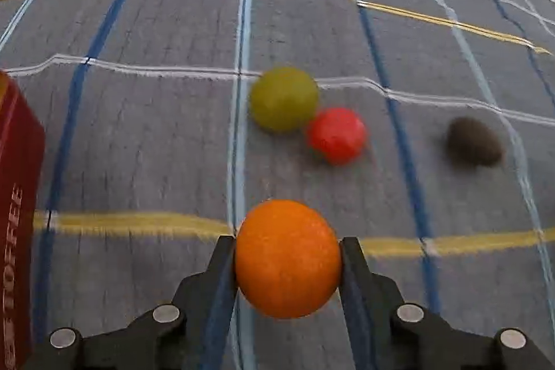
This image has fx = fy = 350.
Not the length, the width: how wide is the red fruit near (337, 131), in m?

Roughly 0.030 meters

Need to know the nearer one: the orange fruit near (286, 253) or the red fruit near (337, 131).

The orange fruit

What does the orange fruit near (286, 253) measure across, in m?

Roughly 0.032 meters

How wide is the green fruit near (283, 95) where the fingers would close on it, in m?

Roughly 0.037 meters

How far do you reckon the red fruit near (337, 131) is from the orange fruit near (286, 253), in m?

Roughly 0.095 meters

